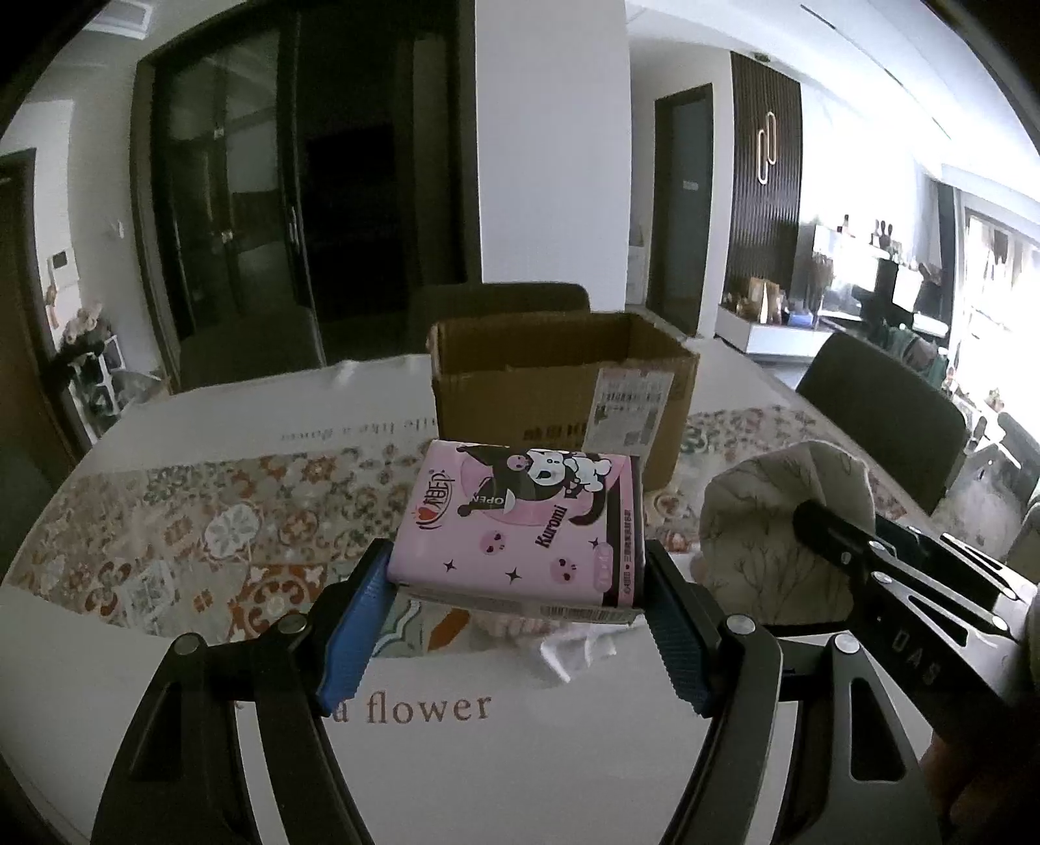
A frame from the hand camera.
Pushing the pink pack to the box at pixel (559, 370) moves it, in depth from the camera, farther
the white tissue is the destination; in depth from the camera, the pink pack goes farther
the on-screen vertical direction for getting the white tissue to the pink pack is up
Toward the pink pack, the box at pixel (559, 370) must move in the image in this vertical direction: down.
